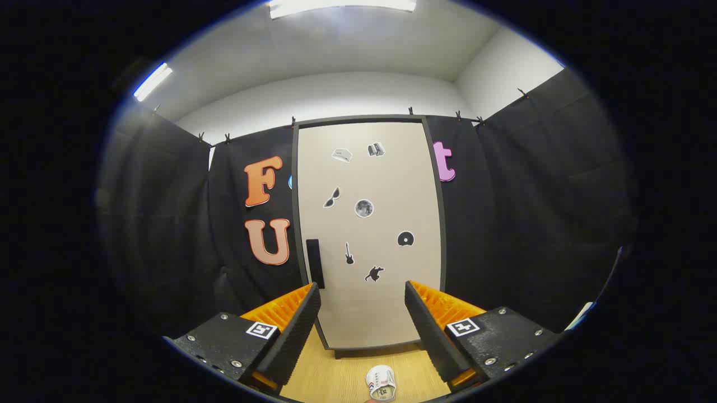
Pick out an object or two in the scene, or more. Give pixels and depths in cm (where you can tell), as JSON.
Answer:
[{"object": "black handle", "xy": [315, 263]}, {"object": "wooden floor", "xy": [336, 375]}, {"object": "shoe cabinet", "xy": [369, 235], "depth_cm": 43.4}, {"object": "white shoe", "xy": [381, 383]}]

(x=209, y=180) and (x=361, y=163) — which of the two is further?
(x=209, y=180)

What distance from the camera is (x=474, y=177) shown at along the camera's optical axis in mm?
990

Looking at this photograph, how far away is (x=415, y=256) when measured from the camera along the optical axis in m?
0.431

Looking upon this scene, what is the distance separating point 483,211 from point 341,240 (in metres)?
0.978

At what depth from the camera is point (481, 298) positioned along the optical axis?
3.052ft

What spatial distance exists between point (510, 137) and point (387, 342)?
126.2 cm

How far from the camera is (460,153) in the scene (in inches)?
39.29

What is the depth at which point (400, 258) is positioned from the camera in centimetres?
43.1

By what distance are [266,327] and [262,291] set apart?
1.147 m

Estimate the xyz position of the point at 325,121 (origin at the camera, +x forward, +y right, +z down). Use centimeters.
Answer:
(44.5, -10.2, -27.7)

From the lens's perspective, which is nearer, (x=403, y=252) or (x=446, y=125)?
(x=403, y=252)

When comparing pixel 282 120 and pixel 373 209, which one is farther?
pixel 282 120

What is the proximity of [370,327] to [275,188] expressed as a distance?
0.894 m

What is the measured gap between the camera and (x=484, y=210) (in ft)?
3.207

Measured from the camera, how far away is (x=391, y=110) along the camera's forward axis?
1.146 metres

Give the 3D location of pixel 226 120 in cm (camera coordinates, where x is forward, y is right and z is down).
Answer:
(103.8, -114.9, -85.2)

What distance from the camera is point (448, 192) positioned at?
0.991 meters
